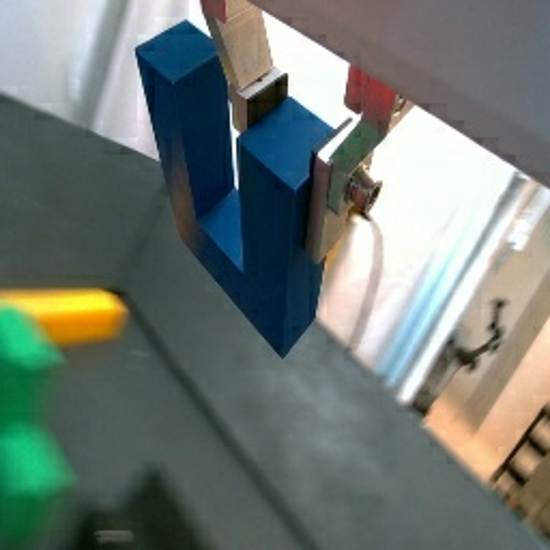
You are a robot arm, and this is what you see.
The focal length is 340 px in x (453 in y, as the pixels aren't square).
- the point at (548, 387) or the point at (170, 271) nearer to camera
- the point at (170, 271)
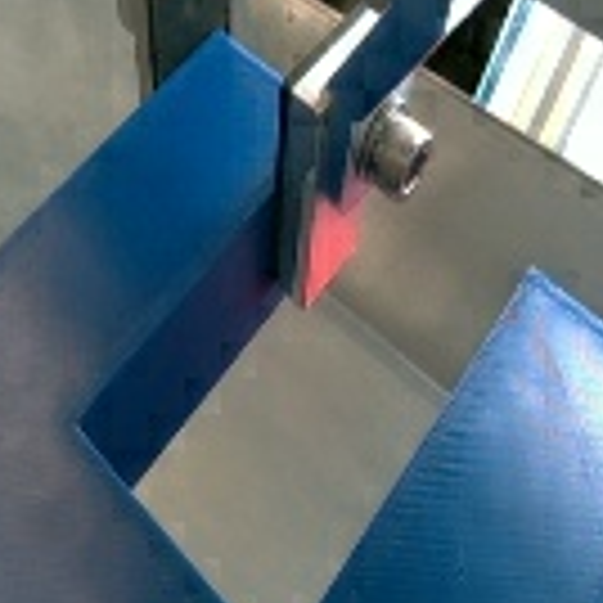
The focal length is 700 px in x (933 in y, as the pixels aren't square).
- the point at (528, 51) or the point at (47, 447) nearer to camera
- the point at (47, 447)
